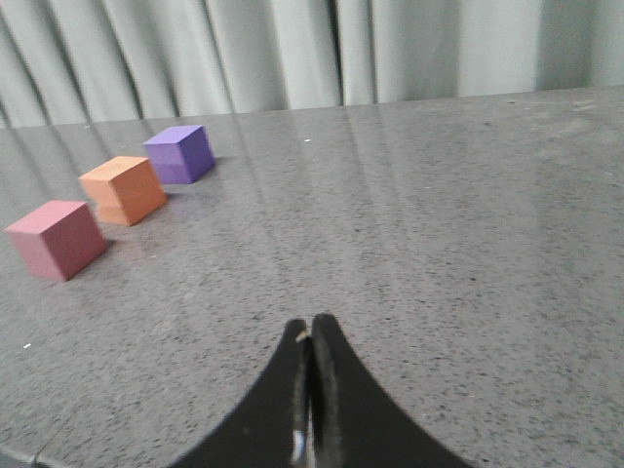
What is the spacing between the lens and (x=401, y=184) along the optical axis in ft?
1.693

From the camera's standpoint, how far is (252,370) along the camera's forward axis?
0.335 meters

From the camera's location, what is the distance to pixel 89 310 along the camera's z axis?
1.441 ft

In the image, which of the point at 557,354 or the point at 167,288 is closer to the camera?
the point at 557,354

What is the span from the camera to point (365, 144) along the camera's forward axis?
0.630 metres

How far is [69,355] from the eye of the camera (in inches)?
15.47

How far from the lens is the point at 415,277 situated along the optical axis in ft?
1.247

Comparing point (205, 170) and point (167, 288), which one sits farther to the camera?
point (205, 170)

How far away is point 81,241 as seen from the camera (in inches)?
19.70

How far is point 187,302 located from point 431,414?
229mm

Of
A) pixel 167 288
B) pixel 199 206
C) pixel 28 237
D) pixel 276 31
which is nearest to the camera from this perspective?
pixel 167 288

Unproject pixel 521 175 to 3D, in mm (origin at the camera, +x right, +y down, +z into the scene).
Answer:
(210, -47, 478)

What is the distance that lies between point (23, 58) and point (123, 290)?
835 millimetres

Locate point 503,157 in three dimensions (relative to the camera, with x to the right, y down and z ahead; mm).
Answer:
(209, -70, 518)

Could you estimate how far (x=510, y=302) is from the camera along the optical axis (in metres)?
0.335

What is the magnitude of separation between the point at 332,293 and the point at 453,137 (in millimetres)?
301

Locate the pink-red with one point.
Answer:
(57, 238)

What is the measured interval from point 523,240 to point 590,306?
8.4 cm
